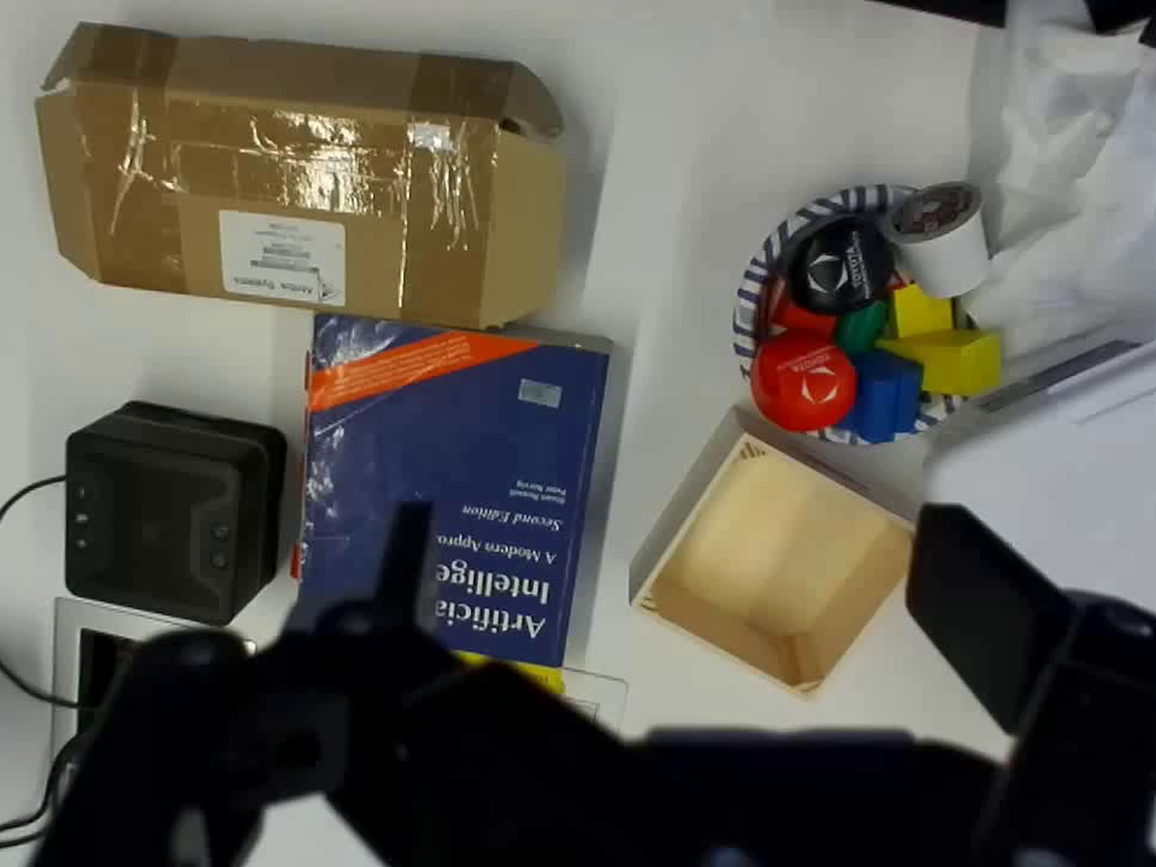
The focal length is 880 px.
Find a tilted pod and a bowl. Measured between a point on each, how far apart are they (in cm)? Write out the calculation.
Tilted pod: at (944, 246), depth ≈ 45.3 cm
Bowl: at (753, 295), depth ≈ 50.6 cm
Difference in the image plane ≈ 8.5 cm
Depth difference = 50.6 - 45.3 = 5.3 cm
Total distance = √(difference in the image plane² + depth difference²) = √(8.5² + 5.3²) = 10.0 cm
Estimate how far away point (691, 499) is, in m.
0.54
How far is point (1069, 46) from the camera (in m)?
0.48
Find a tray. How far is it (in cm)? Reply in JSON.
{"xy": [762, 547], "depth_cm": 59.3}
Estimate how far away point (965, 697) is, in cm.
60.3
